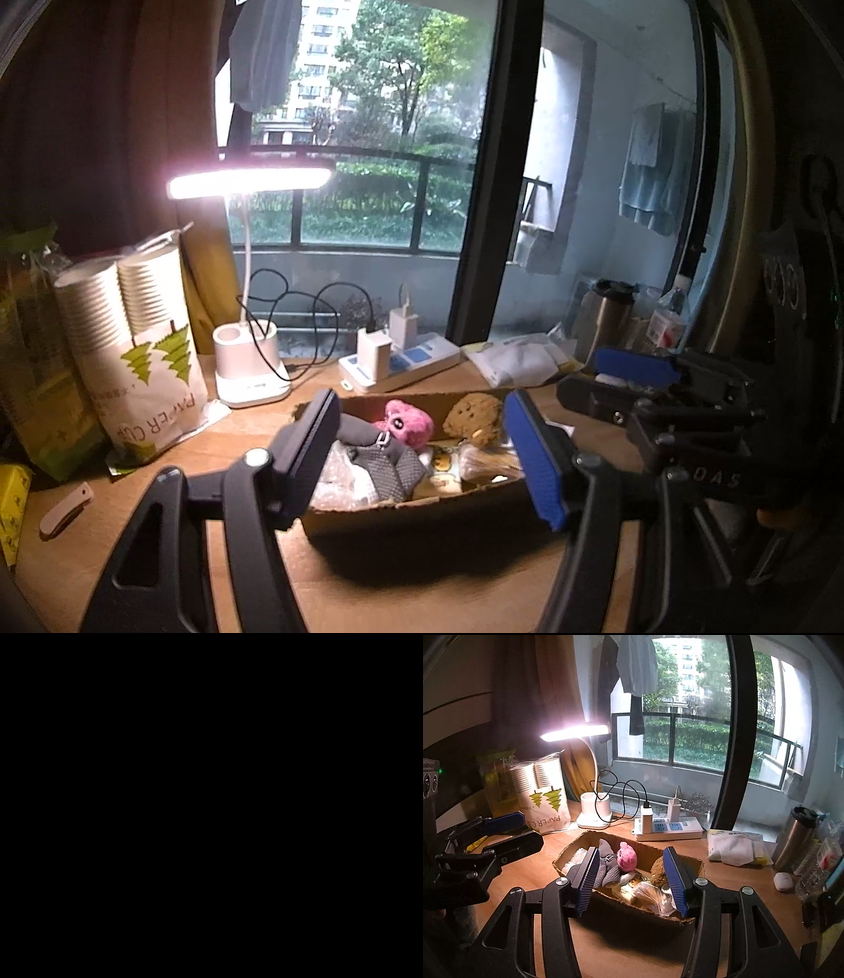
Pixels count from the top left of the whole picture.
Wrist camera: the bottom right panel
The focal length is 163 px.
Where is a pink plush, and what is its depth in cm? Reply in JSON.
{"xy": [627, 858], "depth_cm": 27.8}
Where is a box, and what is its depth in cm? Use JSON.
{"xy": [570, 857], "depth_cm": 31.1}
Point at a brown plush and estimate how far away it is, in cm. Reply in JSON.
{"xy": [659, 870], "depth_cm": 25.0}
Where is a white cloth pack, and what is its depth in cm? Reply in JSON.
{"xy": [733, 849], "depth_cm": 32.9}
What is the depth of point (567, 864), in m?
0.286
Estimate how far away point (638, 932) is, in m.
0.215
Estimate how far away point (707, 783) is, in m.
0.517
